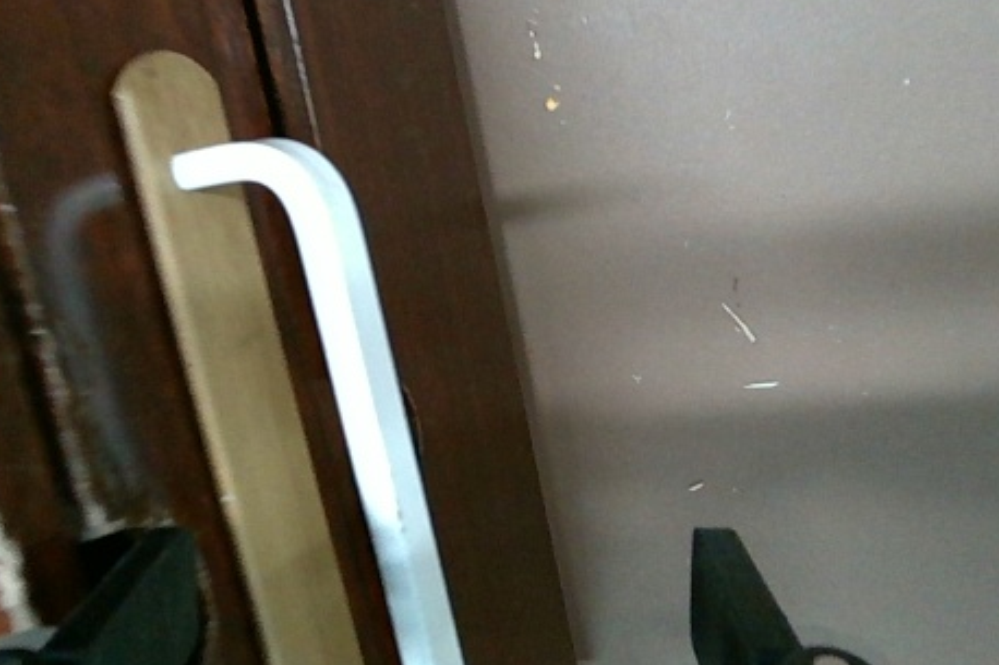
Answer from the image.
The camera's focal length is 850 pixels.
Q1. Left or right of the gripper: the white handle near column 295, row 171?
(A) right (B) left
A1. (B)

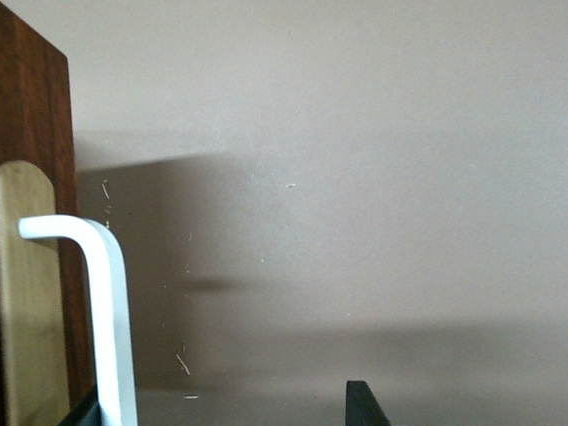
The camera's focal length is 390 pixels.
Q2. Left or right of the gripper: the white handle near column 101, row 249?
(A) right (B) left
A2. (B)

